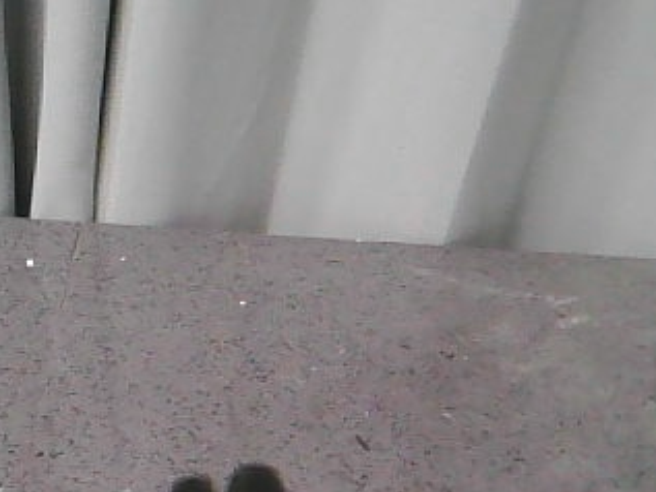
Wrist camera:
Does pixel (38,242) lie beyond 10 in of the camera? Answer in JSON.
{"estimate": true}
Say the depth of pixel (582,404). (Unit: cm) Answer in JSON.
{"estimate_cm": 57.8}
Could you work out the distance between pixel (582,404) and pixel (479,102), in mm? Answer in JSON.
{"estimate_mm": 190}
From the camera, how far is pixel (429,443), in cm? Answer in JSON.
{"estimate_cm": 53.3}
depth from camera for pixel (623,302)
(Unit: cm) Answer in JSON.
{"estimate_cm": 66.5}
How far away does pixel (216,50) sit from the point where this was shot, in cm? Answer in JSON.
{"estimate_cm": 61.4}
